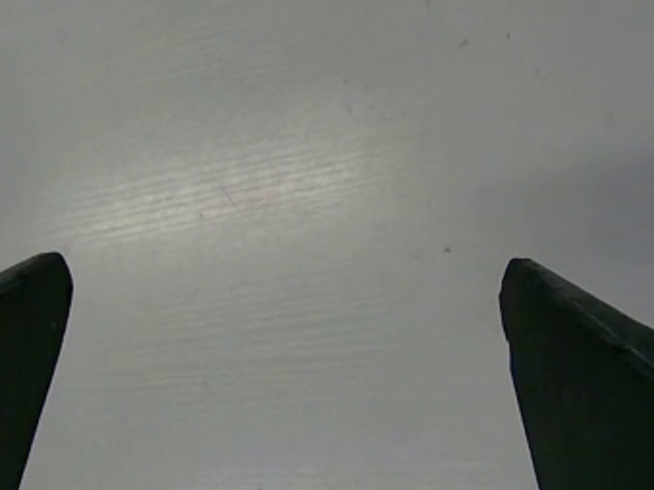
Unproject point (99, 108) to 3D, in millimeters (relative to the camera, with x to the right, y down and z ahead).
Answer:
(-123, -74, 401)

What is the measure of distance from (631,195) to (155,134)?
0.777 ft

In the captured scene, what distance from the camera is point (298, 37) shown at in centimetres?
37.0

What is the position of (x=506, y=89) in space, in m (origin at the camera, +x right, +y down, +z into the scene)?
(0.083, -0.073, 0.350)

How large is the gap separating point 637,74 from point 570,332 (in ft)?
0.862

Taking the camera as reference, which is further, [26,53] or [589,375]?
[26,53]

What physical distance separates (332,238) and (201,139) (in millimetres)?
85

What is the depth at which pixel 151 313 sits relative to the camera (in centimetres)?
40.9

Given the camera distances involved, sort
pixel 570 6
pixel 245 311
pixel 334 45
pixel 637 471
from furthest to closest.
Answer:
pixel 245 311 > pixel 334 45 > pixel 570 6 > pixel 637 471

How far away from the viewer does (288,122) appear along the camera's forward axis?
37.7 cm

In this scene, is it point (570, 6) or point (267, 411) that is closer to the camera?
point (570, 6)

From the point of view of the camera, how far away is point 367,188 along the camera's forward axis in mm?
372

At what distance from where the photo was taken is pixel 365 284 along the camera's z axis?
1.241ft

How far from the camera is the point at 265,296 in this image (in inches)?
15.42

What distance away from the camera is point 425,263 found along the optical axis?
1.212 ft

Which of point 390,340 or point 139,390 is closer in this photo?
point 390,340

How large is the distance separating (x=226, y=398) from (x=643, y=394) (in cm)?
33.6

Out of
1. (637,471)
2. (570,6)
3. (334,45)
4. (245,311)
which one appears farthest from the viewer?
(245,311)

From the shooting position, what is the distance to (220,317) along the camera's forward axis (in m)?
0.399

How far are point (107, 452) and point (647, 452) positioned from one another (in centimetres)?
38.6

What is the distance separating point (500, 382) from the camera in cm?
36.7

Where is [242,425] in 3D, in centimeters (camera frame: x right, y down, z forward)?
(-4.5, 9.3, 40.4)

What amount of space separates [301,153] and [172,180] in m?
0.072
